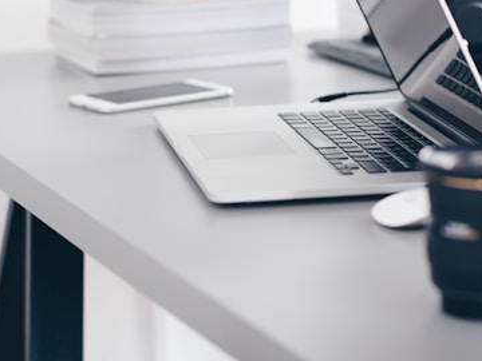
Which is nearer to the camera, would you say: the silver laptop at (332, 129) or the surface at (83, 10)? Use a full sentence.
Weighing the silver laptop at (332, 129) against the surface at (83, 10) for camera distance, the nearer is the silver laptop at (332, 129).

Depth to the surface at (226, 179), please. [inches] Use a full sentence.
The surface at (226, 179) has a depth from the camera of 59.9 inches.

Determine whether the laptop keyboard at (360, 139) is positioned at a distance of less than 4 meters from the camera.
Yep.

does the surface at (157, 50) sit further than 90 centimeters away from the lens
Yep.

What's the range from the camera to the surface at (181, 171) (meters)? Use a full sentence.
From the lens, the surface at (181, 171) is about 1.600 meters away.

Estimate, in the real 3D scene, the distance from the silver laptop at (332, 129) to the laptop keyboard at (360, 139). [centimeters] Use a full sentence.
The 3D distance between the silver laptop at (332, 129) and the laptop keyboard at (360, 139) comes to 5.5 centimeters.

